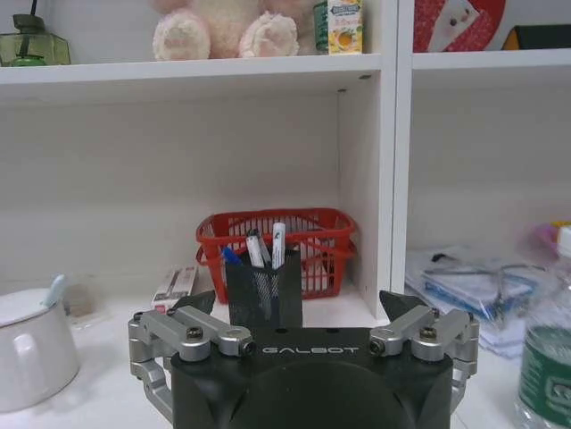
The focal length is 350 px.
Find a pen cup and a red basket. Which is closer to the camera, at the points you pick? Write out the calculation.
Pen cup: pixel (264, 295), depth ≈ 41.2 cm
Red basket: pixel (322, 231), depth ≈ 51.6 cm
Compare the depths: 41.2 < 51.6
Answer: pen cup
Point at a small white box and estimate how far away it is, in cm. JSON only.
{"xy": [177, 283], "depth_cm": 58.4}
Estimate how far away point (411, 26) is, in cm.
40.3
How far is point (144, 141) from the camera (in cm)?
64.2
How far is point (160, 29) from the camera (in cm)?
42.1
